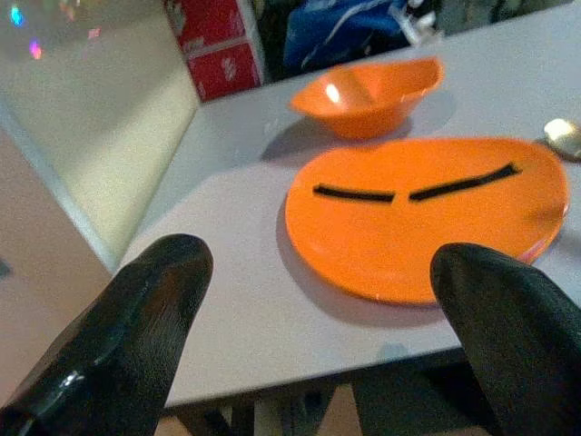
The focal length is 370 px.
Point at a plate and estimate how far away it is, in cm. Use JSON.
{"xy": [428, 213], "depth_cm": 30.1}
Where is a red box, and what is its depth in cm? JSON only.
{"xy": [213, 46], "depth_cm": 79.2}
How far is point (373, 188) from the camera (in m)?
0.348
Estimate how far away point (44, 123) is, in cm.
33.1
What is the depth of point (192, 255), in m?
0.088
